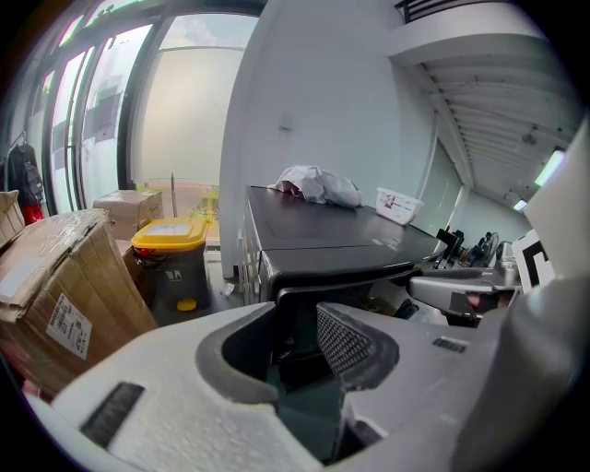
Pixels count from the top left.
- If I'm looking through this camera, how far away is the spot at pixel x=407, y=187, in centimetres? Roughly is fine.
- About 142 cm.
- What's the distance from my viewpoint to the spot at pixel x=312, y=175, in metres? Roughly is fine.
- 0.38 m.
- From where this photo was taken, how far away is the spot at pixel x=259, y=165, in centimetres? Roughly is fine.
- It's about 82 cm away.
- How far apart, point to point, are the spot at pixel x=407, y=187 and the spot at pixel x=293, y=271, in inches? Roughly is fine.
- Looks like 80 in.
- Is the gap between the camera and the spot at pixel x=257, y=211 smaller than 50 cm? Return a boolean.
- true
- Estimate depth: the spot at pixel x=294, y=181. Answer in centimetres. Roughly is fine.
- It's roughly 37 cm from the lens.
